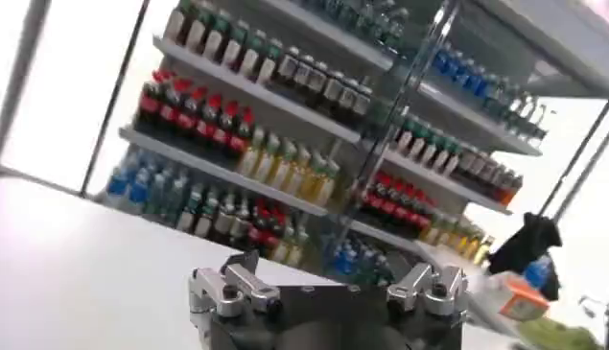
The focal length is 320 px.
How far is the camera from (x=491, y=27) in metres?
1.516

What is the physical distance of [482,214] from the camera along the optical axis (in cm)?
199.8

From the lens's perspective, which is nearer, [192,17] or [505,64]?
[192,17]

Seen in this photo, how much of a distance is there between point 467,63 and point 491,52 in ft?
1.087

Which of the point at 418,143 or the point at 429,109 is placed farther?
the point at 429,109

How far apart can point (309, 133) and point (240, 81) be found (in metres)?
0.551

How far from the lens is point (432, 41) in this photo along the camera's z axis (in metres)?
1.223

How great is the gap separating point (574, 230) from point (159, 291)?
3840mm

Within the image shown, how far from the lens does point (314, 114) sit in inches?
52.29

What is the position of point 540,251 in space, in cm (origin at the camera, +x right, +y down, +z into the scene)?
(104.5, 34.0, 138.1)

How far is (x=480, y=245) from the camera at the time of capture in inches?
65.19

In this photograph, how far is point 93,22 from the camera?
1.623 meters

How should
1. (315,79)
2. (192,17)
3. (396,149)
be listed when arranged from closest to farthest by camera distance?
(192,17) → (315,79) → (396,149)

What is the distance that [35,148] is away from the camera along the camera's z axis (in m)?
1.711

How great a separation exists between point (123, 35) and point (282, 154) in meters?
1.102

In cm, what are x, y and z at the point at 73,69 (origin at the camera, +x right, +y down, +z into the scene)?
(-120.9, -55.2, 165.5)

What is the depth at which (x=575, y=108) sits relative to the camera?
2.252 m

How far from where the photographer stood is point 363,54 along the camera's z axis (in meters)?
1.350

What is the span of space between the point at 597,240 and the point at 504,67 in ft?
7.360

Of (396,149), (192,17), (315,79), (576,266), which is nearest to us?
(192,17)

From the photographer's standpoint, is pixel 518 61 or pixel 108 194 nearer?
pixel 108 194

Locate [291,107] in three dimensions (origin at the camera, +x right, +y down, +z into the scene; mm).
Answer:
(-55, -273, 1296)

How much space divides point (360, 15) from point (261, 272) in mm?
1177
